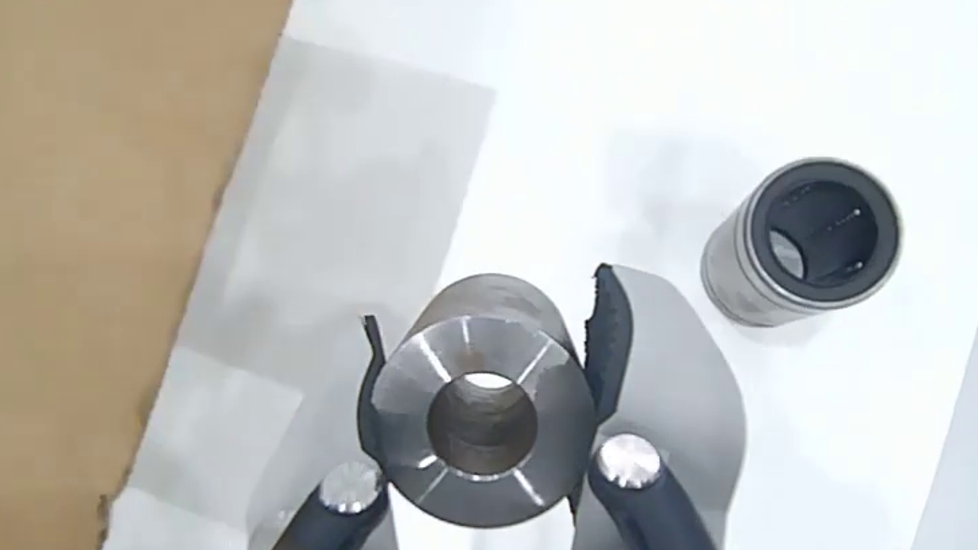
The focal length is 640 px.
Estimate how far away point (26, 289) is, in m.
0.145
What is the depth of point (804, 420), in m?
0.268
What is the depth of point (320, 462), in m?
0.091
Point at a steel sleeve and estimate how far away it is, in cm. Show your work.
Pixel: (487, 423)
Endpoints: (381, 442), (580, 367)
Size in the image = √((580 - 381)² + (442 - 367)²) = 213 px
Actual size ≈ 3.3 cm
Distance = focal length × actual size / size in the image = 640 × 3.3 / 213 = 9.9 cm
